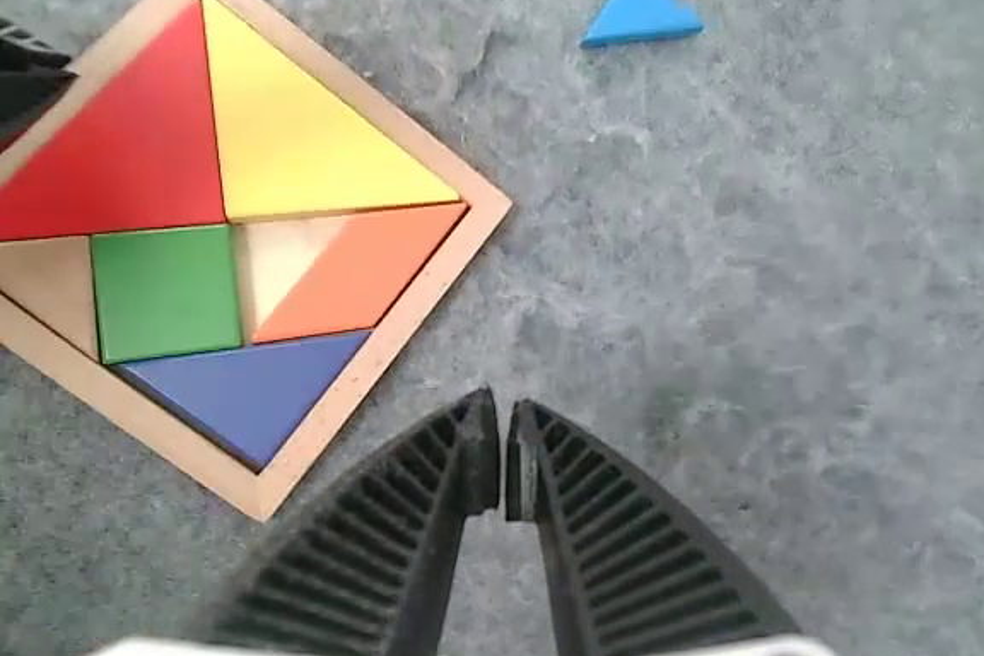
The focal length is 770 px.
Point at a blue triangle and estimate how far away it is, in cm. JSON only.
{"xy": [245, 397], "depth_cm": 23.0}
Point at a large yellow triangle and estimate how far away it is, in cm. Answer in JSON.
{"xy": [301, 154], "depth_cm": 24.1}
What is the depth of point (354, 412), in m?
0.236
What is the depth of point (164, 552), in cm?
21.9
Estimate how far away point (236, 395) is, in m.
0.229
